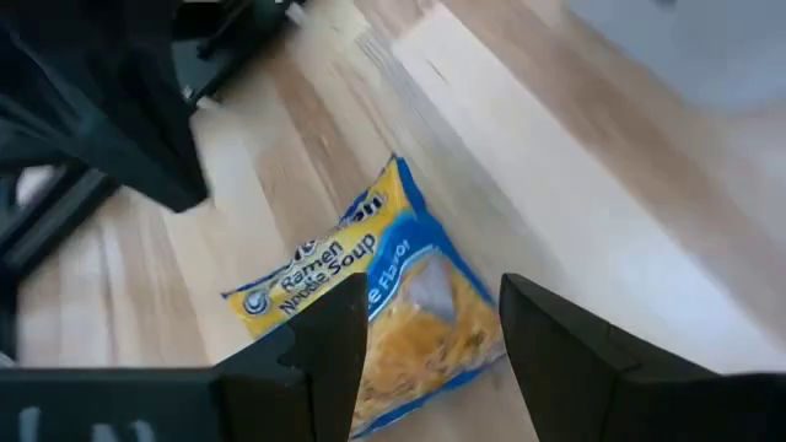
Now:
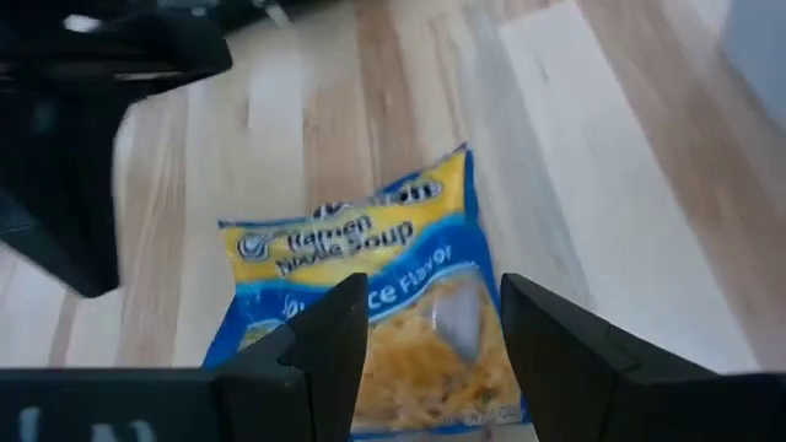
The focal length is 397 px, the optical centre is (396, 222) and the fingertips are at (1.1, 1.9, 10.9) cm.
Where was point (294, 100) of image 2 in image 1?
[248, 170]
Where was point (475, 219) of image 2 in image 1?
[425, 210]
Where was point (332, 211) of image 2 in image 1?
[308, 249]
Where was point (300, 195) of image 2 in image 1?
[280, 246]
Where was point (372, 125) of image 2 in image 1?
[319, 166]
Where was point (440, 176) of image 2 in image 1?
[382, 187]
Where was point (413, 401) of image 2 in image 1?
[422, 367]
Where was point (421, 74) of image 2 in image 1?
[343, 109]
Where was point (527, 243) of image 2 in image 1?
[474, 213]
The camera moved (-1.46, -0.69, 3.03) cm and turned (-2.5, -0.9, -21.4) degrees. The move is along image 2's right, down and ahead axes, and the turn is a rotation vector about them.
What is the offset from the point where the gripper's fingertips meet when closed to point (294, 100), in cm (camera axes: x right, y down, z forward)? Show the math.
In image 1: (248, 170)
Lens distortion: small
With the camera's turn undone = (248, 170) rotated by (2.5, 0.9, 21.4) degrees = (286, 103)
Disparity in x = 286 - 294 = -8 px, too small to triangulate
Estimated depth ≈ 27.3 cm
Right of the camera = (x - centre x) * depth / focal length = (294 - 396) * 27.3 / 397 = -7.0 cm
Down from the camera = (y - centre y) * depth / focal length = (100 - 222) * 27.3 / 397 = -8.4 cm
From the fingertips = (right, down, depth) - fingertips = (-7.0, -8.4, 27.3) - (1.1, 1.9, 10.9) = (-8.1, -10.3, 16.4) cm
Between the fingers? no
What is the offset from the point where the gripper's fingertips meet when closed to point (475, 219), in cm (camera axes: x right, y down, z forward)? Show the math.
In image 1: (425, 210)
Lens distortion: small
With the camera's turn undone = (425, 210) rotated by (2.5, 0.9, 21.4) degrees = (437, 206)
Disparity in x = 437 - 475 = -38 px
Pixels from centre = 437 - 396 = 41 px
Depth = (focal length * move right - pixels from centre * move ahead) / disparity = (397 * (-1.46) - 41 * 3.03) / (-38) = (-579.62 - 124.23) / (-38) = -703.85 / (-38) = 18.5 cm
Right of the camera = (x - centre x) * depth / focal length = (475 - 396) * 18.5 / 397 = 3.7 cm
Down from the camera = (y - centre y) * depth / focal length = (219 - 222) * 18.5 / 397 = -0.1 cm
From the fingertips = (right, down, depth) - fingertips = (3.7, -0.1, 18.5) - (1.1, 1.9, 10.9) = (2.6, -2.0, 7.6) cm
Between the fingers? no
